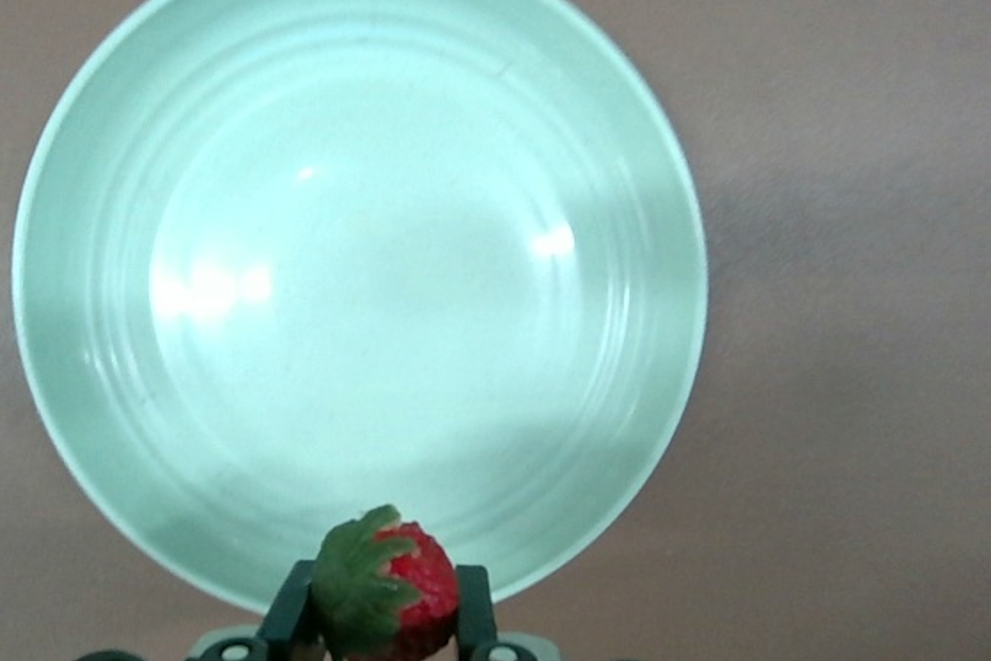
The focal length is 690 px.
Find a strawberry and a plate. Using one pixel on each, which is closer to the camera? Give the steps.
Strawberry: pixel (383, 578), depth ~ 13.5 cm
Plate: pixel (360, 245), depth ~ 21.6 cm
Depths: 13.5 < 21.6
Closer: strawberry
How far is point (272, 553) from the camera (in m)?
0.218
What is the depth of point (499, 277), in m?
0.219
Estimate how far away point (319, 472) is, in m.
0.224
